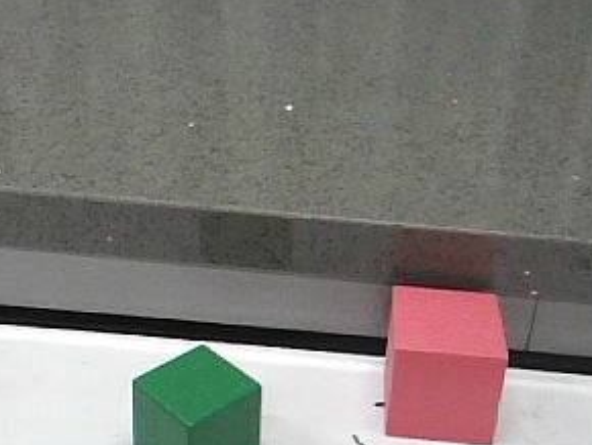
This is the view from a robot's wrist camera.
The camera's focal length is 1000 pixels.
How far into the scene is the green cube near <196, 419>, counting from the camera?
485 millimetres.
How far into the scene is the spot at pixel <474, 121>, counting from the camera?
703 millimetres.
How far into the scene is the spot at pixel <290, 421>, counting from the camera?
561 millimetres.
